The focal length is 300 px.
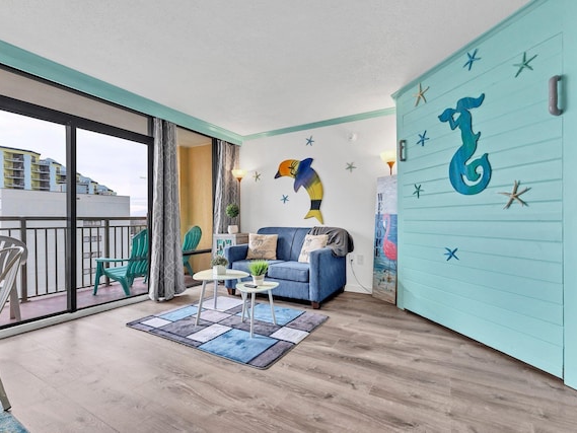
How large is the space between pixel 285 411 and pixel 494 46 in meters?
2.83

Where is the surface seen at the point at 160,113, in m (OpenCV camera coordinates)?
(-1.58, -1.28, 3.67)

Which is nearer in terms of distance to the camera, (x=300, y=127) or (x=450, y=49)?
(x=450, y=49)

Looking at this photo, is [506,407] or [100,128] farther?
[100,128]

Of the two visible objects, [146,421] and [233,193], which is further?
[233,193]

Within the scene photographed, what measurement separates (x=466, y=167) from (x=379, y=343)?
1.59 meters

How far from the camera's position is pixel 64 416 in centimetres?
150

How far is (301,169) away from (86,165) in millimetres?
2775

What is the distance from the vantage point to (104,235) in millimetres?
4436

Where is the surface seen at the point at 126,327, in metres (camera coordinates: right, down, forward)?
(-1.50, 1.02, 2.74)

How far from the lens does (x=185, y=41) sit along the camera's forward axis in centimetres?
233

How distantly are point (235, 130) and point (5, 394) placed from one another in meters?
3.97

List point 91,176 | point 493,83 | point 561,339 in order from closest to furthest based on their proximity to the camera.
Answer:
point 561,339, point 493,83, point 91,176

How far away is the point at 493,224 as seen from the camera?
2.19m

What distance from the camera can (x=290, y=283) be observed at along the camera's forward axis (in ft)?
11.2

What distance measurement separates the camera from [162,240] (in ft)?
12.1

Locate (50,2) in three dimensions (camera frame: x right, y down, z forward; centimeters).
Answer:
(-154, -139, 192)

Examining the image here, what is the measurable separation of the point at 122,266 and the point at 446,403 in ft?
13.3

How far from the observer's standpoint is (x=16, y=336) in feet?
8.27

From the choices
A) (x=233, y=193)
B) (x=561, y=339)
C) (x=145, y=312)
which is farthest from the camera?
(x=233, y=193)

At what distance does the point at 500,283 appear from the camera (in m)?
2.15

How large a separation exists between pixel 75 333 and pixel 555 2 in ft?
14.0

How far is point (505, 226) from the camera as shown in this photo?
211cm
